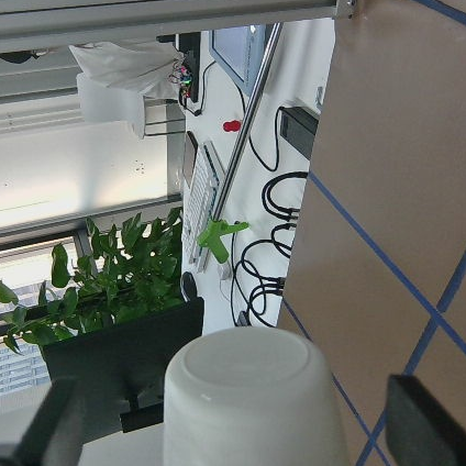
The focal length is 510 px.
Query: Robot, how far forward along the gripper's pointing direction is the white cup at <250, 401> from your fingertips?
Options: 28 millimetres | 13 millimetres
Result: 28 millimetres
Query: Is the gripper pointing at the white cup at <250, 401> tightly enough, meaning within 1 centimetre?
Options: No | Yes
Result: No
